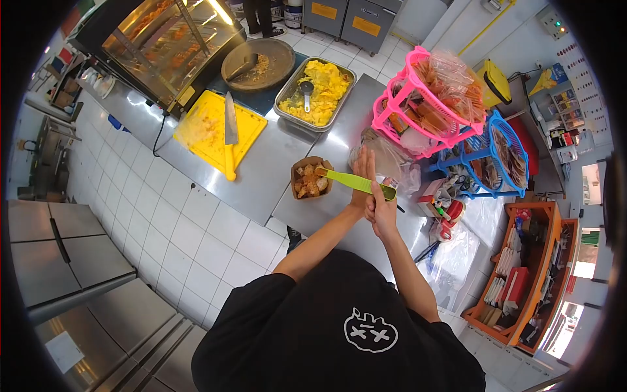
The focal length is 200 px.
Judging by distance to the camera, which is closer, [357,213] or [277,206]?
[357,213]

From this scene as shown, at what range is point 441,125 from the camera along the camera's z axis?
51.4cm

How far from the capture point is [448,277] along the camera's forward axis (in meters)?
0.68

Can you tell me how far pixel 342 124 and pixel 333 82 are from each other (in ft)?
0.54

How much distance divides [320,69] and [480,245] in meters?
1.06

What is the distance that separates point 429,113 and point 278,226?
1285mm

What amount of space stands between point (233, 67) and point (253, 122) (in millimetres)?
260

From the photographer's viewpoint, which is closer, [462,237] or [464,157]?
[464,157]

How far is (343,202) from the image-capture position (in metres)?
0.72

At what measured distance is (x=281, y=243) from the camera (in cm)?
150.2

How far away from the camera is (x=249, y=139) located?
0.68 metres

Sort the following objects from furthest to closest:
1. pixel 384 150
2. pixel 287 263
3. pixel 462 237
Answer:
1. pixel 462 237
2. pixel 384 150
3. pixel 287 263

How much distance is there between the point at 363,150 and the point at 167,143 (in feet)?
2.52

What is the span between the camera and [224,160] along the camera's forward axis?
0.65 meters

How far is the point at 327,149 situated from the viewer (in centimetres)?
72.3

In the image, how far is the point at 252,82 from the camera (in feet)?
2.10

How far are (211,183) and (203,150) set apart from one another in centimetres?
13.5

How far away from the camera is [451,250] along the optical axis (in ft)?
2.25

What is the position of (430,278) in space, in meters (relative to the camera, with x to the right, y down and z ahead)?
(0.487, 0.322, 0.679)

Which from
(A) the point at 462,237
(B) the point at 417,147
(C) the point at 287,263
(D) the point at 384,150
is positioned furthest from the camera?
(A) the point at 462,237

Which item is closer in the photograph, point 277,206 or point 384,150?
point 384,150

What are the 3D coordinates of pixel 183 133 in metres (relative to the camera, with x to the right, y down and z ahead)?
(-0.493, -0.259, 0.618)

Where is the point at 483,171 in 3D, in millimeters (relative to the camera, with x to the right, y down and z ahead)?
(633, -108, 535)
